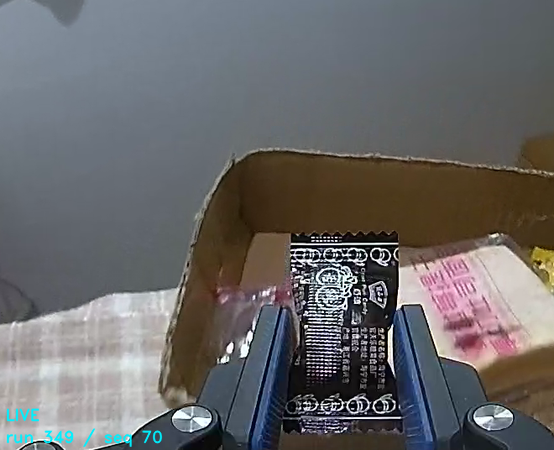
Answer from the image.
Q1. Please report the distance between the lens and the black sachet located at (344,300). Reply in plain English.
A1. Maybe 0.124 m.

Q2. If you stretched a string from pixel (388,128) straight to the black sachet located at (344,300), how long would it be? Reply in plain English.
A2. Estimated: 0.690 m.

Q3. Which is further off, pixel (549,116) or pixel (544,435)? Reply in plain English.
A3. Pixel (549,116) is further.

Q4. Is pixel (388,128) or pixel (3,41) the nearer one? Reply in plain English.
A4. Pixel (3,41) is the nearer one.

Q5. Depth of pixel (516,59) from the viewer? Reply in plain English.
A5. Close to 0.751 m.

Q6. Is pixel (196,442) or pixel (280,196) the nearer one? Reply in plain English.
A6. Pixel (196,442) is nearer the lens.

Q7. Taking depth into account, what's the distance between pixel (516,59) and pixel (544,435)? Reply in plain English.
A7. About 0.823 m apart.

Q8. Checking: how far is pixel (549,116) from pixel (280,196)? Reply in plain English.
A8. Roughly 0.760 m in a straight line.

